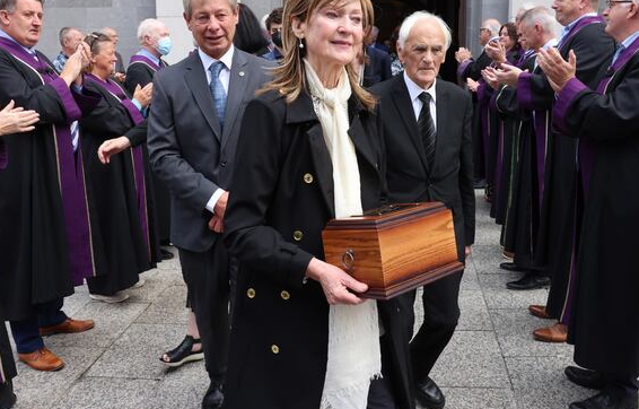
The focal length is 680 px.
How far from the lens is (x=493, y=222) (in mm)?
7809

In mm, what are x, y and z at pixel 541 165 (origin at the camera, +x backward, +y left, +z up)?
(-5091, -1700, 297)

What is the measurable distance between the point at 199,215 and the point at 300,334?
1.36m

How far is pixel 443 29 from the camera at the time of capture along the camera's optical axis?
3.33 meters

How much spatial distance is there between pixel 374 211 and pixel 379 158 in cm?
35

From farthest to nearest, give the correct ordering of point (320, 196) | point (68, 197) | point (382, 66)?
point (382, 66) → point (68, 197) → point (320, 196)

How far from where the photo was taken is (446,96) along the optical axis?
11.0ft

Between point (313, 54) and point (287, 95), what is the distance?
0.53 feet

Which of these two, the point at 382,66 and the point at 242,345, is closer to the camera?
the point at 242,345

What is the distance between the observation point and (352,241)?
1.89m

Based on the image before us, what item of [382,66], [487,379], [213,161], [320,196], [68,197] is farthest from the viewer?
[382,66]

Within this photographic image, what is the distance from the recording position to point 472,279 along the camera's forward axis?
229 inches

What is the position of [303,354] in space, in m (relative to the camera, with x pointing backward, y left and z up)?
(-2.12, 0.05, -0.46)

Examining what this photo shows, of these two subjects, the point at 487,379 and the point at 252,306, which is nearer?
the point at 252,306

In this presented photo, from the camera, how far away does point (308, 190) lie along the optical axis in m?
2.09

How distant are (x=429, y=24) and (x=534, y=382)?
2144 millimetres

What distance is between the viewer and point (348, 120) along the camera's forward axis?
2168 mm

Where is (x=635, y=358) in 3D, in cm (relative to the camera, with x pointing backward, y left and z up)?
(-335, -158, -77)

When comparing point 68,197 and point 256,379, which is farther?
point 68,197

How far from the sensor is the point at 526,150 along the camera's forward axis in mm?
5525

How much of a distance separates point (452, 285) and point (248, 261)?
1528 millimetres

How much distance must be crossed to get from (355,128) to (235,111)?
126 centimetres

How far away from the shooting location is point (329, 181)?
81.8 inches
